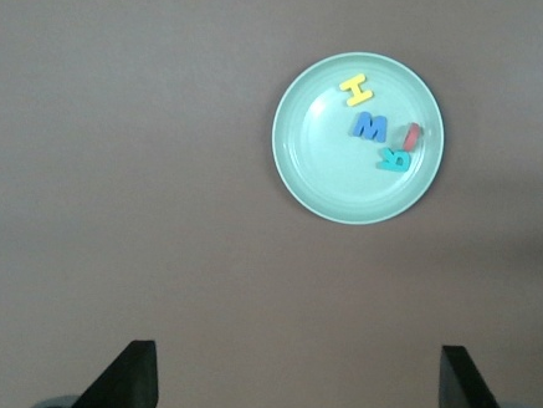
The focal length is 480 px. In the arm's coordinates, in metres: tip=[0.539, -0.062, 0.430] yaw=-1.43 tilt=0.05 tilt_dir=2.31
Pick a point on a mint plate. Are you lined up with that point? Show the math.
Mint plate: at (314, 163)
Spot straight below the gripper: (335, 197)
Gap right in the picture ≈ -0.023 m
Gap up in the picture ≈ 0.042 m
Picture right, in the arm's axes = (cos(yaw), sin(yaw)) = (cos(-1.43), sin(-1.43)) = (0.140, -0.990)
Picture up, in the arm's axes = (-sin(yaw), cos(yaw)) = (0.990, 0.140)
Move = gap right × picture right + gap up × picture up = -0.023 × (0.140, -0.990) + 0.042 × (0.990, 0.140) = (0.038, 0.029) m
Target = tip + move = (0.539, -0.062) + (0.038, 0.029) = (0.577, -0.033) m
Length of the move = √(0.038² + 0.029²) = 0.048 m
Lined up (within 0.02 m)? 0.048 ≥ 0.02, so no
